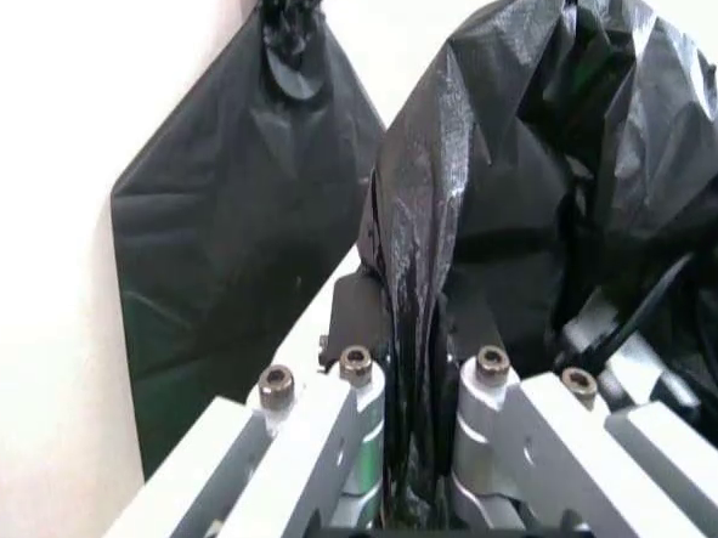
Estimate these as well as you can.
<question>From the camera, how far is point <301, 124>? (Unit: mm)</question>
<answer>374 millimetres, roughly.</answer>
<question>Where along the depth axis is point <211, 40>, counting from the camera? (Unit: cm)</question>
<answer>About 33.1 centimetres.</answer>
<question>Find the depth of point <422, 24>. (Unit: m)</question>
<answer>Estimated at 0.436 metres.</answer>
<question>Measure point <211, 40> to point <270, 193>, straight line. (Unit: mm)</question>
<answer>Somewhere around 107 millimetres.</answer>
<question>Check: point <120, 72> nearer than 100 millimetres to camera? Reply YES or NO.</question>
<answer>NO</answer>
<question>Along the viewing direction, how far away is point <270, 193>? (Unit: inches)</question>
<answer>It's 14.6 inches away.</answer>
